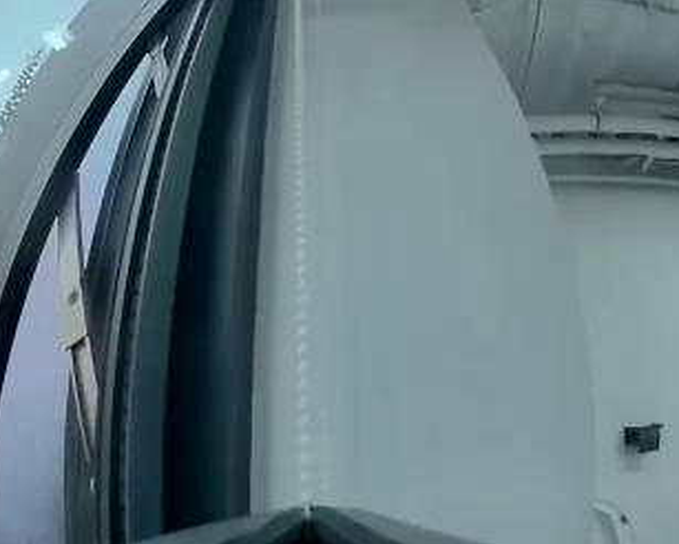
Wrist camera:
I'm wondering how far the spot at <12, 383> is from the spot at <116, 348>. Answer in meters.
0.201
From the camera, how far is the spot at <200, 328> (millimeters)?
212
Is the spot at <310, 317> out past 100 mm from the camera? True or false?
true
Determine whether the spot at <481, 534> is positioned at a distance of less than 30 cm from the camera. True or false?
true
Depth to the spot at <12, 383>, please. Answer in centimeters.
22.3
